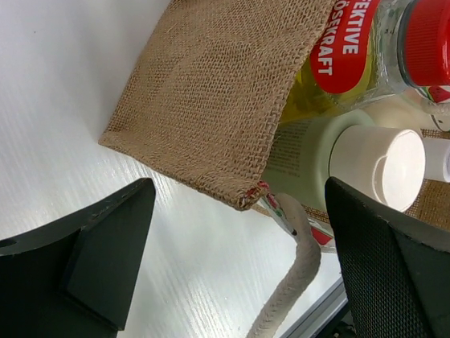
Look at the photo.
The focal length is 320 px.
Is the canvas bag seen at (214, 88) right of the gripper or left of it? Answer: Left.
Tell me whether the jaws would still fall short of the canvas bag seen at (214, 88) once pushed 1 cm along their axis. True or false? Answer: true
